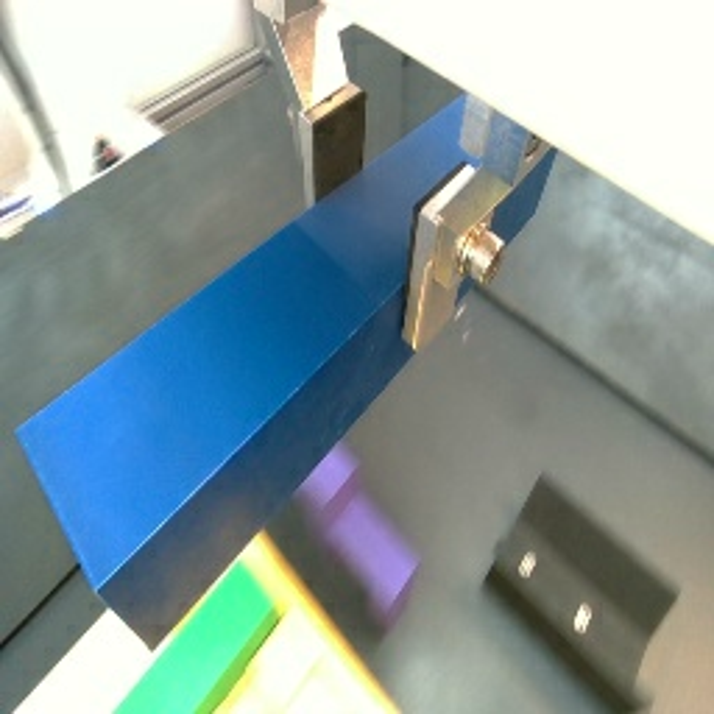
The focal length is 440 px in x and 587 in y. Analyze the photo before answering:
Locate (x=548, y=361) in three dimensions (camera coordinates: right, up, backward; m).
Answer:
(0.228, -0.001, -0.498)

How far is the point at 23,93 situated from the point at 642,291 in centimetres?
65.6

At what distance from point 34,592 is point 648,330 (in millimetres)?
615

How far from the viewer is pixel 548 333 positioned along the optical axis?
19.99 inches

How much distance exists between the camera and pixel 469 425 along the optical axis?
45.8 centimetres

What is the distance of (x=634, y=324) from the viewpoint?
0.47 m

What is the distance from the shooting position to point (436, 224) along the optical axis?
119mm

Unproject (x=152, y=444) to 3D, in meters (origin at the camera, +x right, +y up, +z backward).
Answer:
(-0.049, -0.016, -0.108)

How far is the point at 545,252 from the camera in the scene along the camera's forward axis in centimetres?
51.0

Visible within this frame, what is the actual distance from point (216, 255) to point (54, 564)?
26.0 centimetres

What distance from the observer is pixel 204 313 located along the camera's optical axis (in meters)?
0.13

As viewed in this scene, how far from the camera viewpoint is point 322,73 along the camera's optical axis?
0.465ft

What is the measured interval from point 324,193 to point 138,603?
4.56 inches

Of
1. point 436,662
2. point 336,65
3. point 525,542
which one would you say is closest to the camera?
point 336,65

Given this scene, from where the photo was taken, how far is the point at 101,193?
0.40 metres

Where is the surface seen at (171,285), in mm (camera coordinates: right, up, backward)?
(-177, 56, -435)

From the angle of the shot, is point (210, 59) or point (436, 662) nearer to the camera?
point (436, 662)

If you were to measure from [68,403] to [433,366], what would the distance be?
42.0cm

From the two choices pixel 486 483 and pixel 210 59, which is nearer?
pixel 486 483

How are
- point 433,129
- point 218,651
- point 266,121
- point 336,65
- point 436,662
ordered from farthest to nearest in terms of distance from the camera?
point 266,121 > point 436,662 > point 218,651 > point 433,129 > point 336,65

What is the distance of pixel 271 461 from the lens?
12.5 centimetres

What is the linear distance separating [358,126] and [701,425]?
46.1cm

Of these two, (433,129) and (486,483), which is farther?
(486,483)
